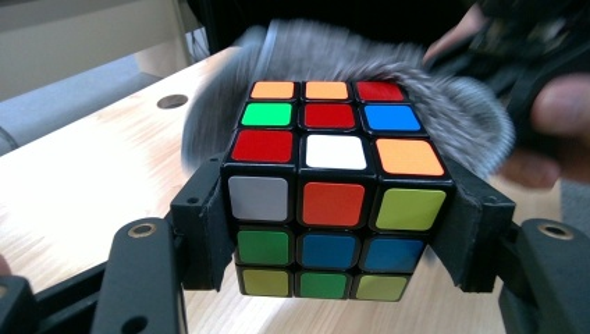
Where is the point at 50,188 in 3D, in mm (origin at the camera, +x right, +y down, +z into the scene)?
(-271, 25, 333)

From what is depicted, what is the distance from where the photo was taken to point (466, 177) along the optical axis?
8.3cm

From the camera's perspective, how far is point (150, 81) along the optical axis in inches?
78.77

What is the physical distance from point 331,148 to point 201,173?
0.127 ft

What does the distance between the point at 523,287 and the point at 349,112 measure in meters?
0.064

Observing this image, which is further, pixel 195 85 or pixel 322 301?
pixel 195 85

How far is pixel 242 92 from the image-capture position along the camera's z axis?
15.7 cm

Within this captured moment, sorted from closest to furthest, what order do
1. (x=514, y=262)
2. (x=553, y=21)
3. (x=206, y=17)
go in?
(x=514, y=262)
(x=553, y=21)
(x=206, y=17)

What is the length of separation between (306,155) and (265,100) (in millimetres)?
34

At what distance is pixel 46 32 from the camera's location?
1231mm

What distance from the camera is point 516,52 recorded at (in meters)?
0.149

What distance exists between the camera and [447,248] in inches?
3.20

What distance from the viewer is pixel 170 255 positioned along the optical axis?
0.061 metres

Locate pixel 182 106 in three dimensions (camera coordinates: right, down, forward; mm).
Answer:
(-171, -93, 467)

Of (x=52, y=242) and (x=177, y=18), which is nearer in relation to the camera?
(x=52, y=242)

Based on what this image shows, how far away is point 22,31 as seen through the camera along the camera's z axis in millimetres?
1171

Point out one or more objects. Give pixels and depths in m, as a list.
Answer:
- cloth [445, 105]: 0.145 m
- puzzle cube [333, 202]: 0.082 m

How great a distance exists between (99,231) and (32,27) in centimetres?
138.6
